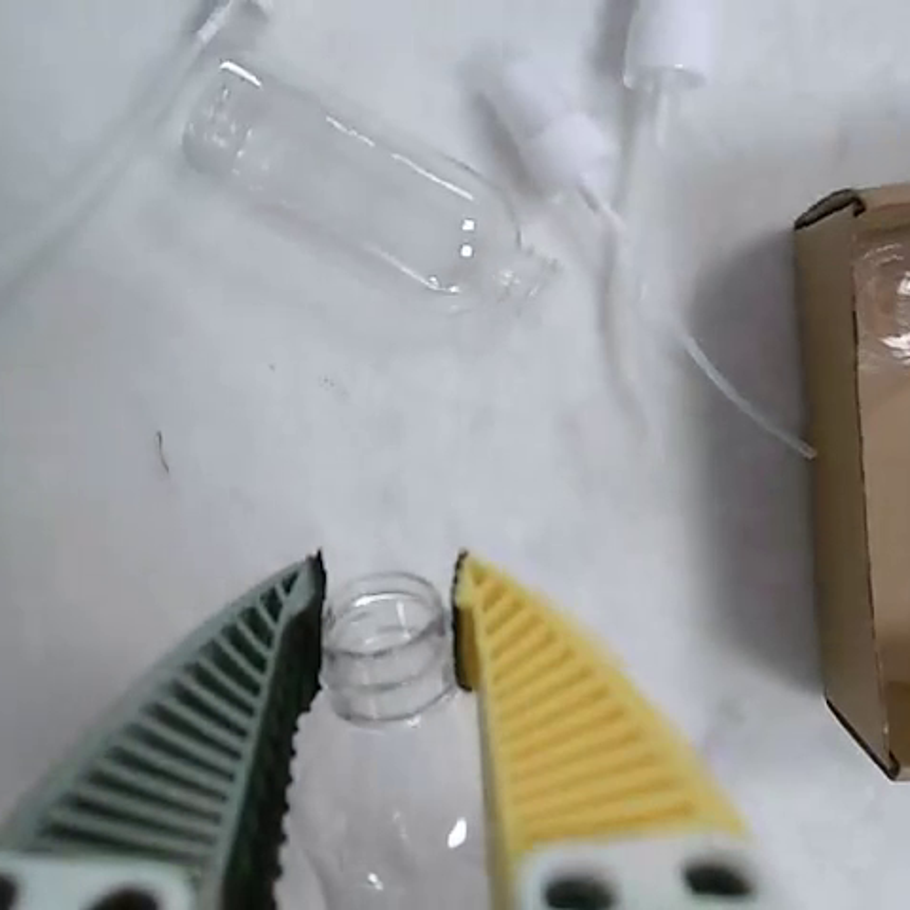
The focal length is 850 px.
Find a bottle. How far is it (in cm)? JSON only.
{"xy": [387, 200], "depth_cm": 27.2}
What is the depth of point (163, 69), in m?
0.278
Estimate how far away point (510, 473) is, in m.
0.275
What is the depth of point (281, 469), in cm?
28.5
